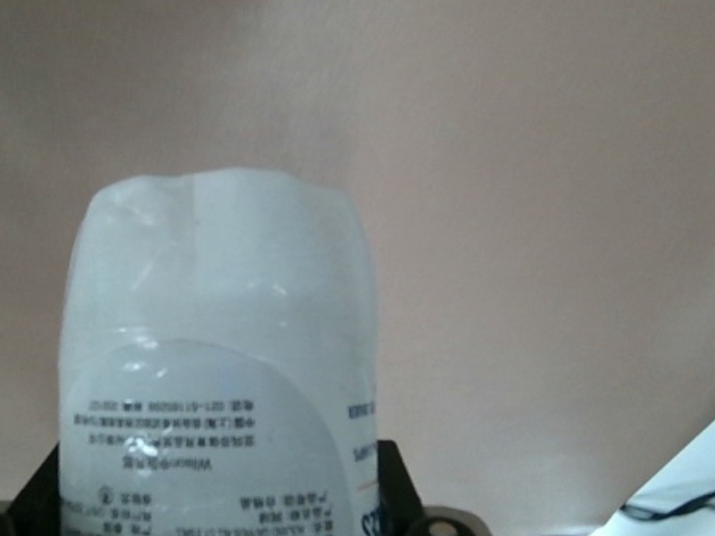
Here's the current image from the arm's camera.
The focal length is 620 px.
| distance camera to the bottle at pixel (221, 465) | 0.113 metres. |
| fingers-to-bottle vertical offset, gripper frame | Up: 0.028 metres. |
